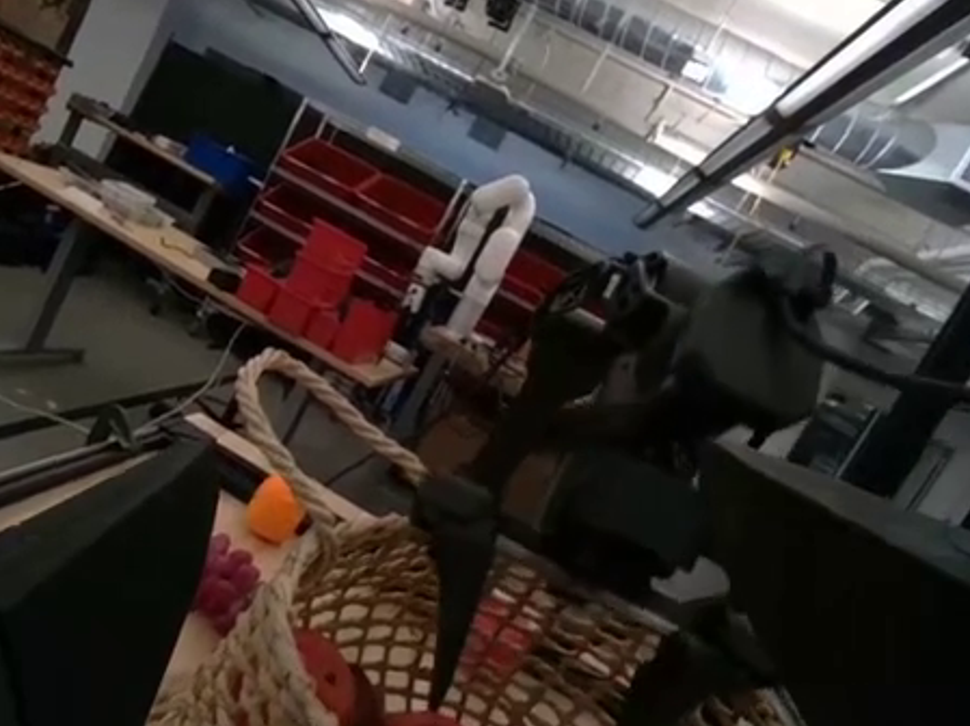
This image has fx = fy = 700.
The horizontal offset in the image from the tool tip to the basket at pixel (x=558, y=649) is 9 cm right.
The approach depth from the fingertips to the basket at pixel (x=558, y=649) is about 26 cm.
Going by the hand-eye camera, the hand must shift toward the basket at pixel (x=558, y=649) down.
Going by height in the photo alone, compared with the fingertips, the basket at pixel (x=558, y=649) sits lower.
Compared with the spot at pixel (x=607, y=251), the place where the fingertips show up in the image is lower.
